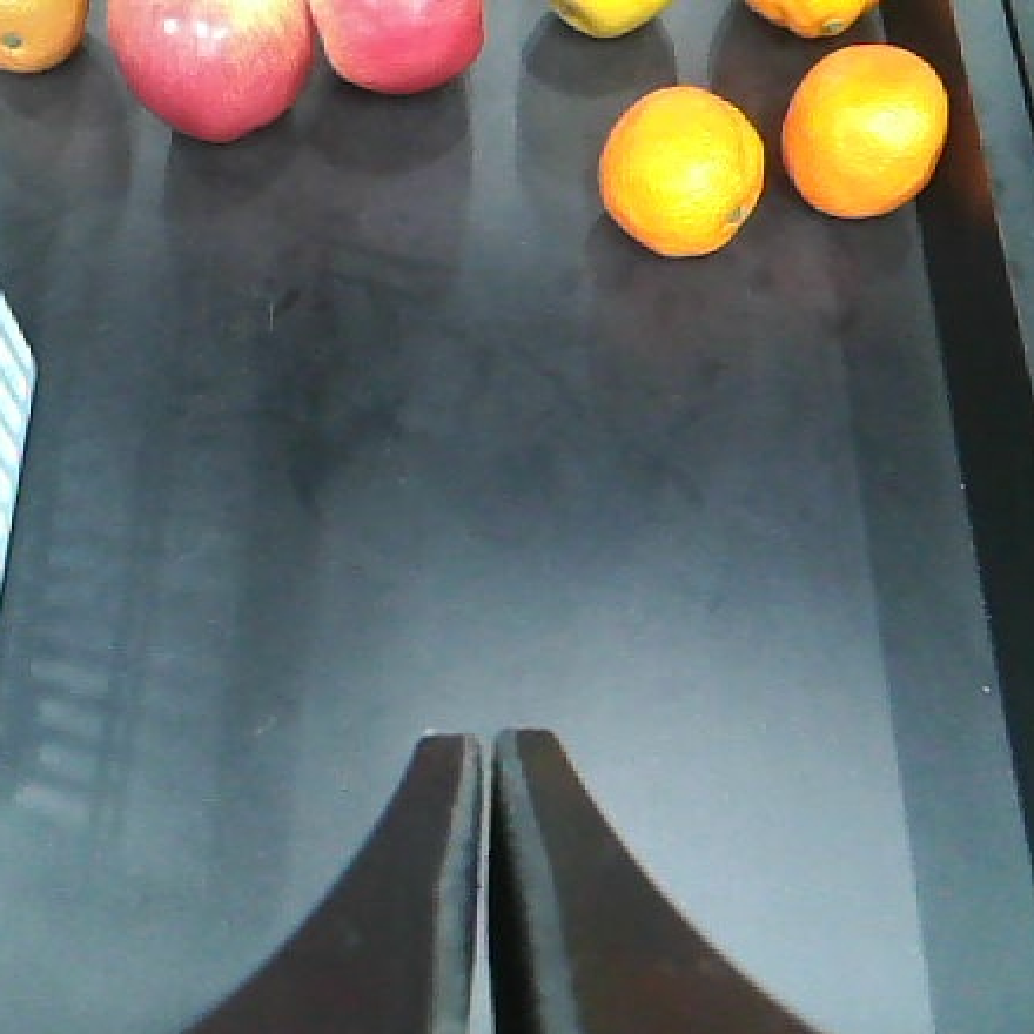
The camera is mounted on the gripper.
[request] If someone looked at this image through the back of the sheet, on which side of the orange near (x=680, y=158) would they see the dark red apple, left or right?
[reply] right
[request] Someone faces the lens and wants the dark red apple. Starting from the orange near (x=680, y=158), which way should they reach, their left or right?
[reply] right
